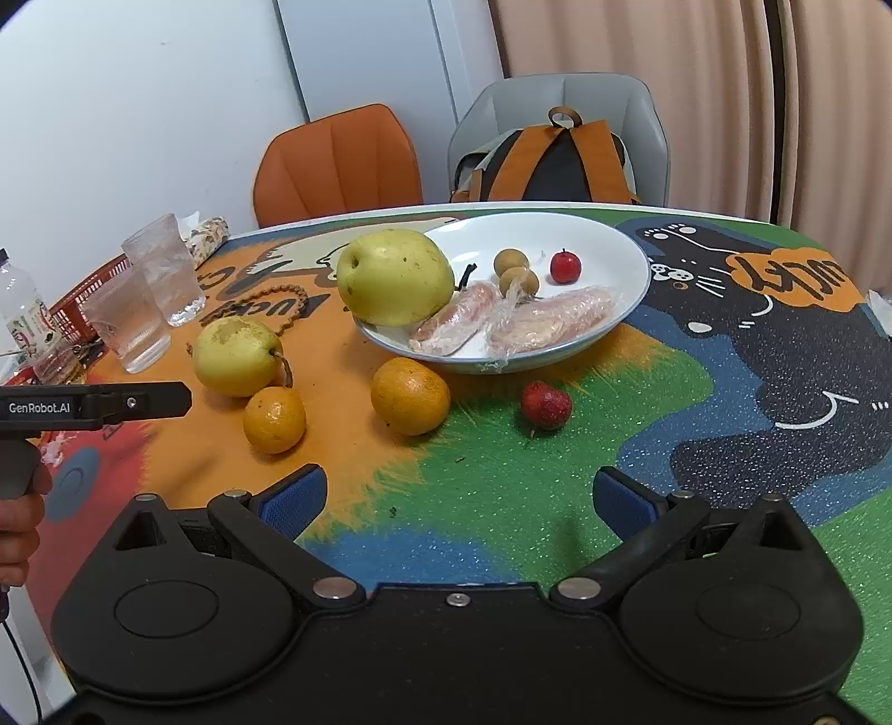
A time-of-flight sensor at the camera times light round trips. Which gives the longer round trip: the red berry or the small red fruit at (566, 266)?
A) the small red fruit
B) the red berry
A
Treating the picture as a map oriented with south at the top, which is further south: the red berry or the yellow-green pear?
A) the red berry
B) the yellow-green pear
B
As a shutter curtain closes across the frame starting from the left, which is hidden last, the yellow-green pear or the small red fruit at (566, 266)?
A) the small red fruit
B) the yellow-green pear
A
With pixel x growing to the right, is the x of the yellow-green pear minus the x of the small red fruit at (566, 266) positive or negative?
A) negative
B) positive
A
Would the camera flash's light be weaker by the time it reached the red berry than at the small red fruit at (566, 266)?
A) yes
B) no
B
